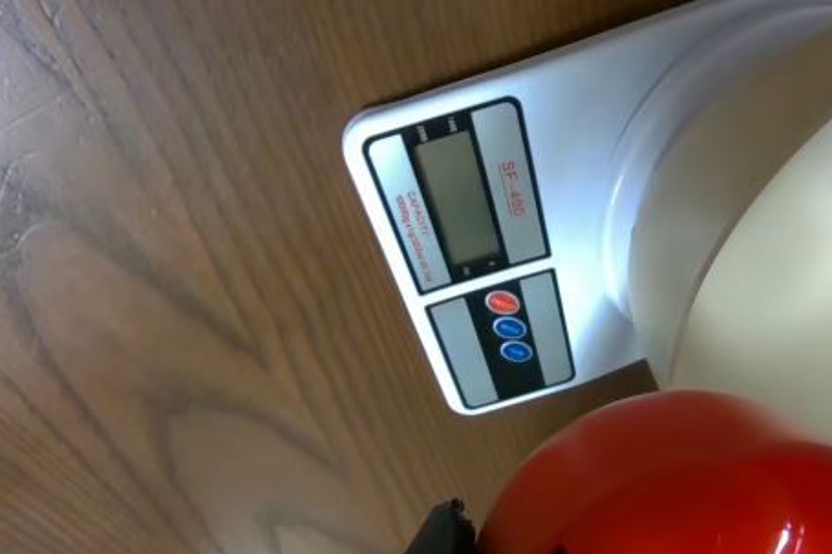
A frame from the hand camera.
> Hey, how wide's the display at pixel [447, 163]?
Around 2.0 centimetres.
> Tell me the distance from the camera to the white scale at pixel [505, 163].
Around 21.3 centimetres.
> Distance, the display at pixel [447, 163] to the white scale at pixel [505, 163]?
Around 2.1 centimetres.
